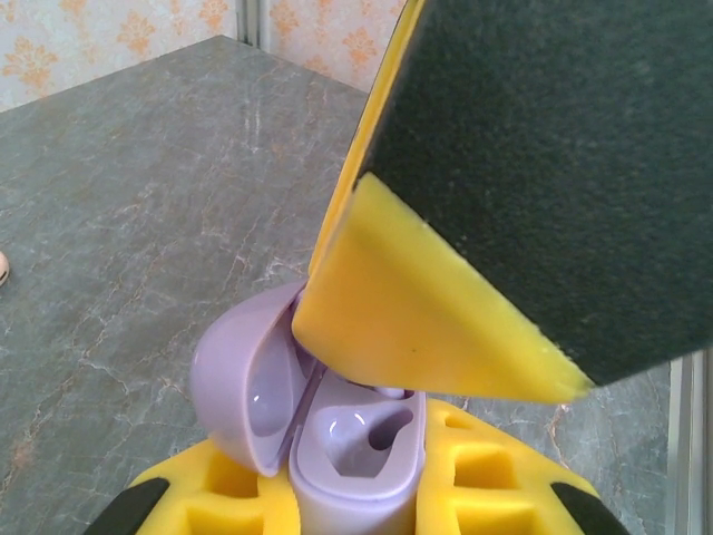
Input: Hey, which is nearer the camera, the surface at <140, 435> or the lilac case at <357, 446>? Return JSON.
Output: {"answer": "lilac case at <357, 446>"}
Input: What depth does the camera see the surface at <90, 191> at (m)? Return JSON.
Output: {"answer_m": 0.411}
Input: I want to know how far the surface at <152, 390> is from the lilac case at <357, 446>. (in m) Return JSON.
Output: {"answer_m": 0.263}
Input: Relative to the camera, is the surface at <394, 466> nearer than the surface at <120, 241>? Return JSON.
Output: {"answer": true}
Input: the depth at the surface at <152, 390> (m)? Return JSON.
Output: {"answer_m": 0.291}
